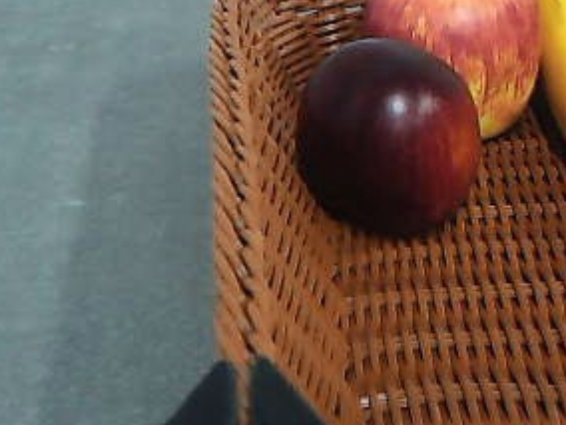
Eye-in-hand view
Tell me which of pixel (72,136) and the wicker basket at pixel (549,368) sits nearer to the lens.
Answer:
The wicker basket at pixel (549,368), it seems.
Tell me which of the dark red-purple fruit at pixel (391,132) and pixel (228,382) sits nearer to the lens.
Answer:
Pixel (228,382), it seems.
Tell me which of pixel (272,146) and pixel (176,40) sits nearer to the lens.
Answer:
Pixel (272,146), it seems.
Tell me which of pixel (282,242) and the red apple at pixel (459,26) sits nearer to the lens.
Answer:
Pixel (282,242), it seems.
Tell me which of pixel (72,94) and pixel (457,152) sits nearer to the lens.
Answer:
Pixel (457,152), it seems.
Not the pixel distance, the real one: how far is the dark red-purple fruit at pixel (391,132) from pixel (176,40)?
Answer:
Looks like 8.9 in.
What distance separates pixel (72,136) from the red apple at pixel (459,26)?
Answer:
Just about 7.1 in.
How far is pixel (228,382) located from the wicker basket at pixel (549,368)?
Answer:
I get 7.1 in.
